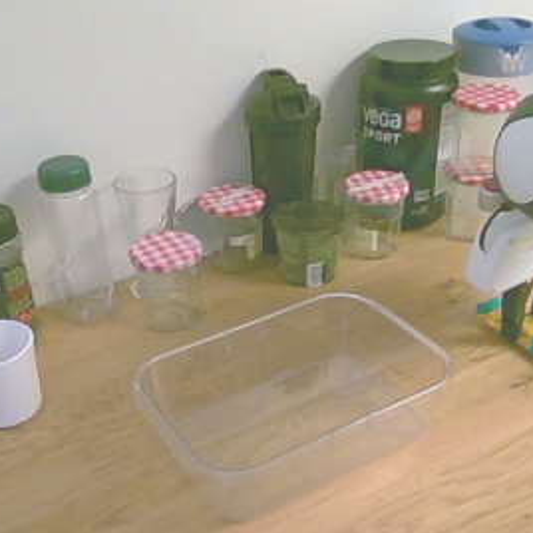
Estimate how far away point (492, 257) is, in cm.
72.4
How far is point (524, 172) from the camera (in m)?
0.58
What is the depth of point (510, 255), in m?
0.73
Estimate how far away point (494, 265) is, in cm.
72.6
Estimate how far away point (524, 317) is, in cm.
82.3
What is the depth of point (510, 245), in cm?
71.8
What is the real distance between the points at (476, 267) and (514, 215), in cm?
5.8
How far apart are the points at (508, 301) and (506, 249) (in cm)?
11.3
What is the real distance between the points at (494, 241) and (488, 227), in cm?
1.6
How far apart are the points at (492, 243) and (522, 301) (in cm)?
11.1
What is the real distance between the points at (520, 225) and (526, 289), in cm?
10.0
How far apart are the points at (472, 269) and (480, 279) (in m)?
0.01
